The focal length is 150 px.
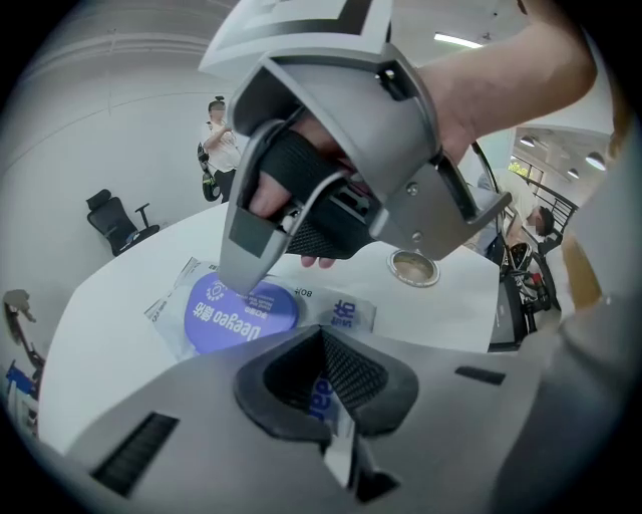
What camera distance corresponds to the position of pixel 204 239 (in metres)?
0.265

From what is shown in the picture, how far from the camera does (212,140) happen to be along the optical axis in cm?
116.3

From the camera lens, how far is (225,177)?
58.95 inches

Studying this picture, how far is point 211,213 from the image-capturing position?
37.3cm

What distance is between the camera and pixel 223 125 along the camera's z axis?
1.237m

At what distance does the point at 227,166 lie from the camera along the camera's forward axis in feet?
4.750

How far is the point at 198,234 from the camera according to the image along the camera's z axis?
28.5cm

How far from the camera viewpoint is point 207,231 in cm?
29.1
